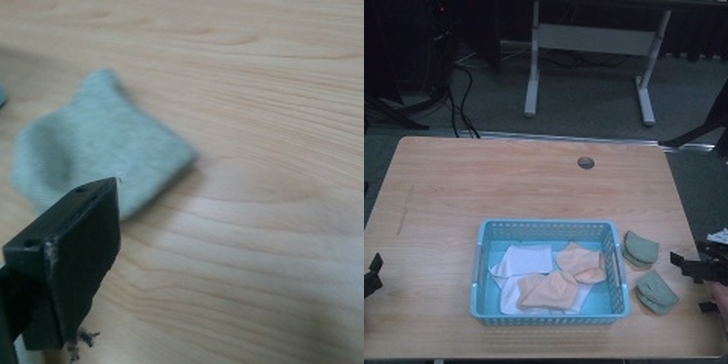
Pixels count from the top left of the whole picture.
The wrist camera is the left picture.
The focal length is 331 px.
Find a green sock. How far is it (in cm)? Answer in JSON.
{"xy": [99, 149], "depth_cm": 16.4}
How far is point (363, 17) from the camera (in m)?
0.224
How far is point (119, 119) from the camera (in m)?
0.165
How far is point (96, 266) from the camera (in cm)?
8.3
